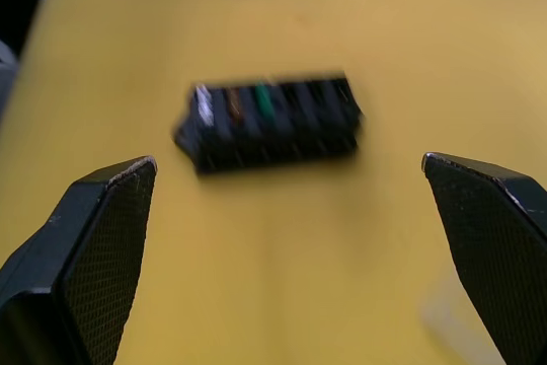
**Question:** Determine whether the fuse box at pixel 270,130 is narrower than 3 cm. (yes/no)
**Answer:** No.

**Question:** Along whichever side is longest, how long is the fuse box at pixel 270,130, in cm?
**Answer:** 10.3

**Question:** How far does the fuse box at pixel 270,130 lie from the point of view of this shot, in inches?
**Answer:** 8.0

